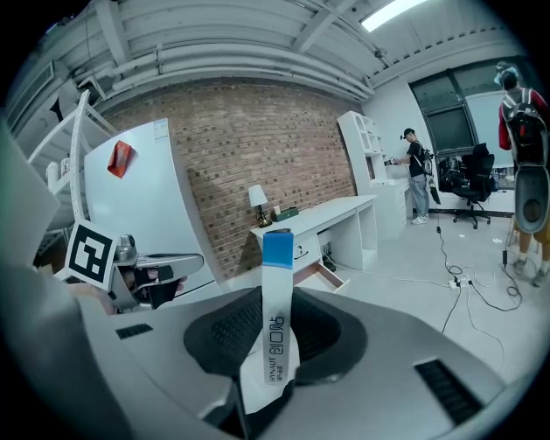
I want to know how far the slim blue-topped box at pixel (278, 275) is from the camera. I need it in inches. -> Its depth is about 3.8in.
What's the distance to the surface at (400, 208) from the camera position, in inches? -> Close to 63.6in.
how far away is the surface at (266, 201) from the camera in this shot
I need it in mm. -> I'd say 1278mm.
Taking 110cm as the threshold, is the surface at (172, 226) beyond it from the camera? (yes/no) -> No.
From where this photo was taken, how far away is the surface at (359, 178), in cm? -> Estimated at 197.2cm.
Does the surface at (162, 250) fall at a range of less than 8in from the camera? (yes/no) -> No.
